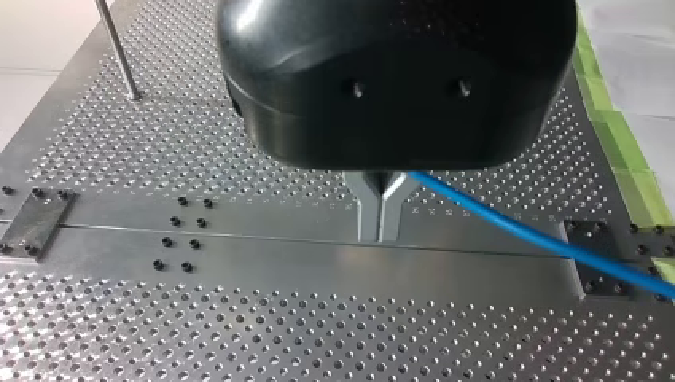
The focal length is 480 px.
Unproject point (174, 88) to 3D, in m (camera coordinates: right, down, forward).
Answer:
(-0.250, -0.175, 0.719)

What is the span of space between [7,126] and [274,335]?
5.371 ft

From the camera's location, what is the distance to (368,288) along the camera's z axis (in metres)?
0.51

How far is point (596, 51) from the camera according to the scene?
2.668 feet

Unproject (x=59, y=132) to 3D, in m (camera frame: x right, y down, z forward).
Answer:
(-0.379, -0.098, 0.649)

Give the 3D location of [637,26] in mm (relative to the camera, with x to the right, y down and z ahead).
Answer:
(533, -326, 876)

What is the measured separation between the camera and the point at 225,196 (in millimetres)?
583

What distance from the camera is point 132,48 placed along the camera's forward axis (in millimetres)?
783

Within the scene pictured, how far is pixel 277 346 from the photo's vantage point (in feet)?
1.51

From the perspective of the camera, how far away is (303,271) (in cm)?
51.7

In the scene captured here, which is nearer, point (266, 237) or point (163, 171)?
point (266, 237)

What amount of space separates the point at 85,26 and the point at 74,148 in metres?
1.29

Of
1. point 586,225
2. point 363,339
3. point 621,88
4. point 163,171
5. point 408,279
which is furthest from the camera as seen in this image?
point 621,88

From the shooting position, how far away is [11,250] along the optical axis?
0.52 meters

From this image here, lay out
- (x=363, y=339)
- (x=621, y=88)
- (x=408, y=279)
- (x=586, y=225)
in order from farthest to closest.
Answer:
1. (x=621, y=88)
2. (x=586, y=225)
3. (x=408, y=279)
4. (x=363, y=339)

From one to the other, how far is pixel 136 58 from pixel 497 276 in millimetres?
631

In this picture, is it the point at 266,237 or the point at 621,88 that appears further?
the point at 621,88

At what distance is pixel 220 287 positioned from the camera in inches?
19.82

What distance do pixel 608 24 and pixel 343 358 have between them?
0.79m

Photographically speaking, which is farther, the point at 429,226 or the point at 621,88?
the point at 621,88

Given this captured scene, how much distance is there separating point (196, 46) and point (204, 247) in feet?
1.34

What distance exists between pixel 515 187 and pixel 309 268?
0.28 m

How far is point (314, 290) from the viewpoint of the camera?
50.2cm
